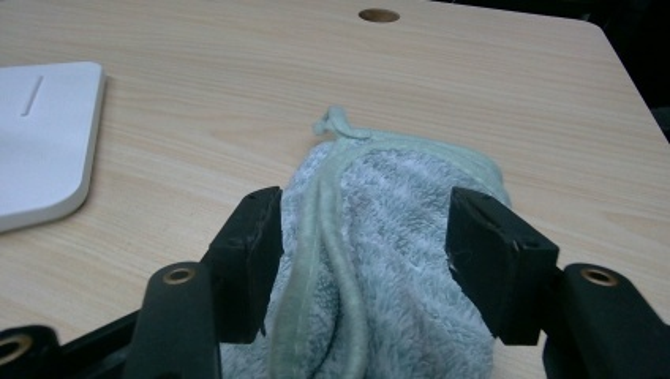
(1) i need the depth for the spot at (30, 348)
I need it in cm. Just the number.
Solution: 5.3
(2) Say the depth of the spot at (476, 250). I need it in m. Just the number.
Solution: 0.082
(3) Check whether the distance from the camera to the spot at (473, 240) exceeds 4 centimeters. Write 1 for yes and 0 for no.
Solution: 1
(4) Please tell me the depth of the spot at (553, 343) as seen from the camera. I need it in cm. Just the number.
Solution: 6.4
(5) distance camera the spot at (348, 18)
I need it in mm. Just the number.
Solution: 397
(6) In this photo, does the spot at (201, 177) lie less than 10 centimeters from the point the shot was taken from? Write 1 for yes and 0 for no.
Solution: 0
